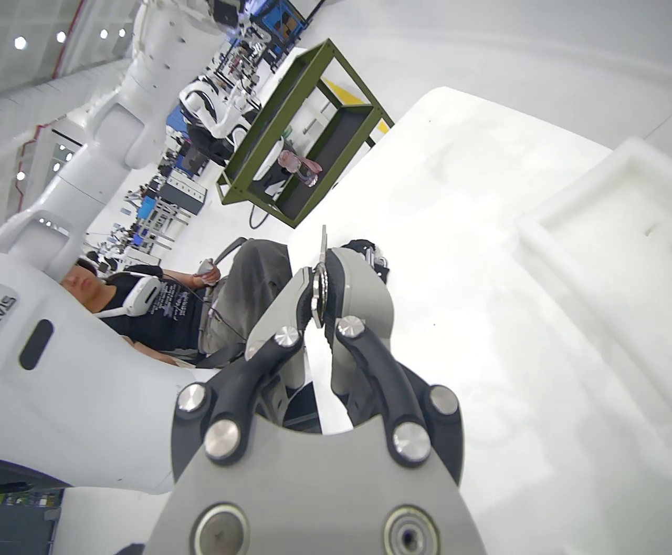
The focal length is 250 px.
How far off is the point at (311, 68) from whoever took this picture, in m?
Roughly 0.872 m.
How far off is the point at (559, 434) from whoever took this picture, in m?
Roughly 0.240 m.
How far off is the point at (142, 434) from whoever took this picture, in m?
Roughly 0.359 m.
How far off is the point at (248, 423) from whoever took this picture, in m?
Roughly 0.062 m.
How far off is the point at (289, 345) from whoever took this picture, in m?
Roughly 0.083 m.
